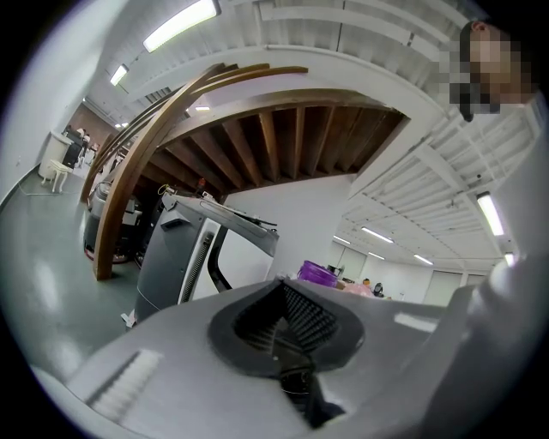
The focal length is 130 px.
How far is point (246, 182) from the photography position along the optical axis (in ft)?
6.249

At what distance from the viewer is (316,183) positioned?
1.893m

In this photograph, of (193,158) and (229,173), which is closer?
(193,158)

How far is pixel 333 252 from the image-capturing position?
5571 mm

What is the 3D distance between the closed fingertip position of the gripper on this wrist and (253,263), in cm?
50.1

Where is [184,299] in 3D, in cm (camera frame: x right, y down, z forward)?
(-43.1, 38.0, 45.8)

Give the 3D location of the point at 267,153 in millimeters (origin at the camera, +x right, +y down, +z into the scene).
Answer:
(-103, -648, 1211)

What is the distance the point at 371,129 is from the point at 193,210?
1.628 metres

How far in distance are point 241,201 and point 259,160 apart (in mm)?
721

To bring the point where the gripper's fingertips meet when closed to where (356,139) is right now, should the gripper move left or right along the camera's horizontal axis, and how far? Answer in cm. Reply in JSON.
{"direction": "right", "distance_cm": 87.7}

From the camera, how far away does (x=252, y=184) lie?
75.25 inches

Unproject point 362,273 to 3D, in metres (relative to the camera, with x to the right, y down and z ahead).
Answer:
(3.910, 2.609, 5.039)

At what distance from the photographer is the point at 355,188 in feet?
6.655

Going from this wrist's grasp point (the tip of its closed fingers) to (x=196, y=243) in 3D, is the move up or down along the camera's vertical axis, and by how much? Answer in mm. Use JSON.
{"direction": "down", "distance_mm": 64}

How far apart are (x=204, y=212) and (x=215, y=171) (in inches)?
47.28

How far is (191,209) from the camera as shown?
20.94 inches

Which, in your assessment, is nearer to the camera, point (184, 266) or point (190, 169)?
point (184, 266)

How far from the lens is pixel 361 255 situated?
529.1 centimetres

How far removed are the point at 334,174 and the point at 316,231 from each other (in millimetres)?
919

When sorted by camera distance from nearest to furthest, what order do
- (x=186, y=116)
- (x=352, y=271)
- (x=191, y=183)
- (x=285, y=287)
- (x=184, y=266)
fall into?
1. (x=285, y=287)
2. (x=184, y=266)
3. (x=186, y=116)
4. (x=191, y=183)
5. (x=352, y=271)

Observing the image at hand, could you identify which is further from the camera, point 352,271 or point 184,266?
point 352,271

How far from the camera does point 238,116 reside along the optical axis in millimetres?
725

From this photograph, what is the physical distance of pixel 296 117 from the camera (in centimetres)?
83.0

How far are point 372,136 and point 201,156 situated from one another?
6.291ft

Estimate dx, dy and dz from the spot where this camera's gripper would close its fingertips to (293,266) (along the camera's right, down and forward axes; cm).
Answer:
(22.0, 63.2, 162.6)

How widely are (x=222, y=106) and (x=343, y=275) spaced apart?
6.716 m

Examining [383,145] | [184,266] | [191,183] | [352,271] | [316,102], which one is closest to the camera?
[184,266]
